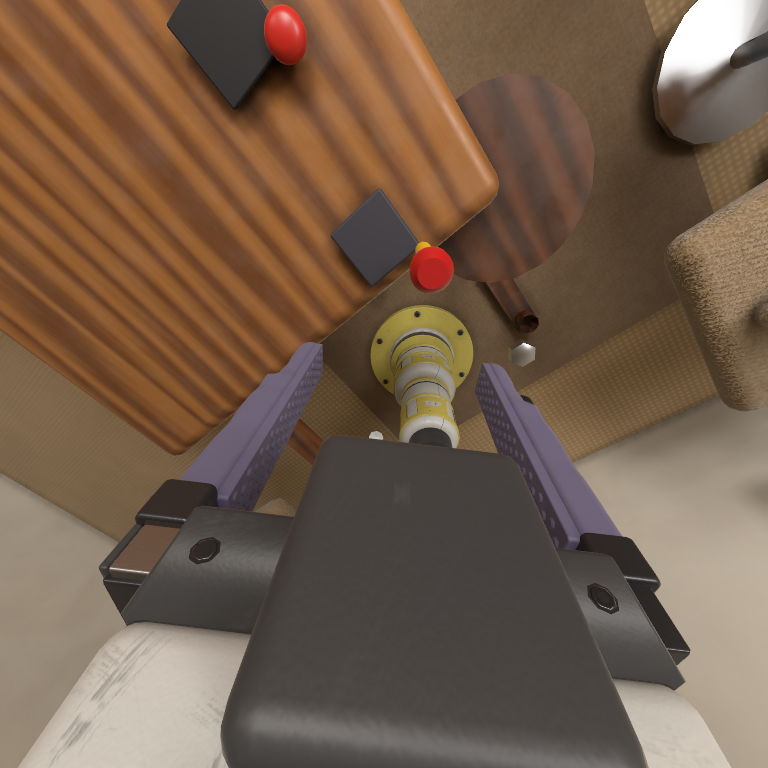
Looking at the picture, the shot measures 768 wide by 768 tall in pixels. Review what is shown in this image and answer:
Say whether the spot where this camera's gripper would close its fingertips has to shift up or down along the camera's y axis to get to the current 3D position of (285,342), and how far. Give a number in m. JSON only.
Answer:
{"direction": "up", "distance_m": 0.061}

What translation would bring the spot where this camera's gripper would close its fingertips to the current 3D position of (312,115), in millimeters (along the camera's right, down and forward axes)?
(-96, -322, 229)

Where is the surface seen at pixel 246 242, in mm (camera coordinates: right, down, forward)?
(-201, -207, 472)

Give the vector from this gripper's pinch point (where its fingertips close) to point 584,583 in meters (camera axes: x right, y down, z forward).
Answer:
(0.026, 0.043, -0.112)

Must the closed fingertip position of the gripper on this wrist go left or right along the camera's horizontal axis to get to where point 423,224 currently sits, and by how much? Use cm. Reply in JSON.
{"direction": "right", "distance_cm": 4.6}

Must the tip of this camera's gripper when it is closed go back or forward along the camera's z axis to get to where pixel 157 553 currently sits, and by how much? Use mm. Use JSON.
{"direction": "back", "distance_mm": 107}

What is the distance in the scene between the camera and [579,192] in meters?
0.468

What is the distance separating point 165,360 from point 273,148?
0.393 meters

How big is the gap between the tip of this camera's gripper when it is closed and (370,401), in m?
1.320

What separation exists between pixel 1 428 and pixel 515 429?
2.641m

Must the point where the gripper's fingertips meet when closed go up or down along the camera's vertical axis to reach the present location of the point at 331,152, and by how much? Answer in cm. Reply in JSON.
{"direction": "up", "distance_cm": 28.8}

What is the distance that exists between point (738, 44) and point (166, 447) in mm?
1681

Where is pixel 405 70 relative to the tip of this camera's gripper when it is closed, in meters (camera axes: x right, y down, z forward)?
(0.016, -0.353, 0.204)

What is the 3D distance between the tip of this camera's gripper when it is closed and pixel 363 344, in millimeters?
1197

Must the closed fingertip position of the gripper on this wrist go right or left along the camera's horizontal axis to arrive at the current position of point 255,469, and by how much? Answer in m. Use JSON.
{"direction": "left", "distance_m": 0.045}

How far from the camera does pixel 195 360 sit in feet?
1.874

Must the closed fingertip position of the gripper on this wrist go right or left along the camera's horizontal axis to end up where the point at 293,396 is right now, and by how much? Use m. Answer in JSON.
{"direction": "left", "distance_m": 0.043}

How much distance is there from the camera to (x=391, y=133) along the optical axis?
0.401 meters

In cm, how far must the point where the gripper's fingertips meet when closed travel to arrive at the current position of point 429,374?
87.8

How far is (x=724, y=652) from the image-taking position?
2.899 ft
